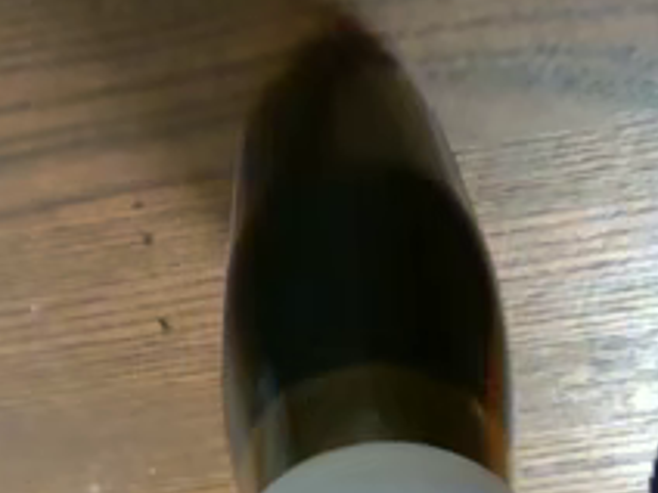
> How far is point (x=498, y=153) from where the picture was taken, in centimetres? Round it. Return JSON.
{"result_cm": 18}
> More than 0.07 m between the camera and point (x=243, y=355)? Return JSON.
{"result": true}
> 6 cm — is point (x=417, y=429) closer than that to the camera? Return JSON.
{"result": false}
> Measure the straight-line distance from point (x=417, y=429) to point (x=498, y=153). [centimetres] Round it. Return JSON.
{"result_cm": 9}
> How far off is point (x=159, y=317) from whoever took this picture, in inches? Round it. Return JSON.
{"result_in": 8}
